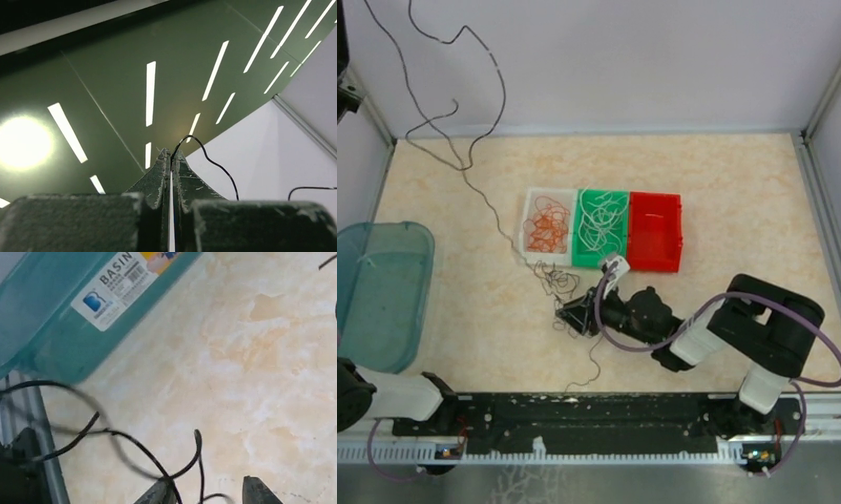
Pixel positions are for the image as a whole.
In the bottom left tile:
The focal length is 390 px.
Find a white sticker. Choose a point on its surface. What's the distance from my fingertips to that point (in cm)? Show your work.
Where the fingertips would meet: at (211, 484), depth: about 14.9 cm
White sticker: at (126, 272), depth: about 38.1 cm
Forward = object depth - fingertip depth = 38.1 - 14.9 = 23.2 cm
Right of the fingertips: about -9.0 cm
Down from the fingertips: about -17.7 cm
Total distance = sqrt(forward^2 + right^2 + down^2) = sqrt(23.2^2 + (-9.0)^2 + (-17.7)^2) = 30.5 cm
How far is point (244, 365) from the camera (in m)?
0.30
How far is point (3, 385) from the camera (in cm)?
58.8
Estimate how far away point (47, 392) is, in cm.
48.9
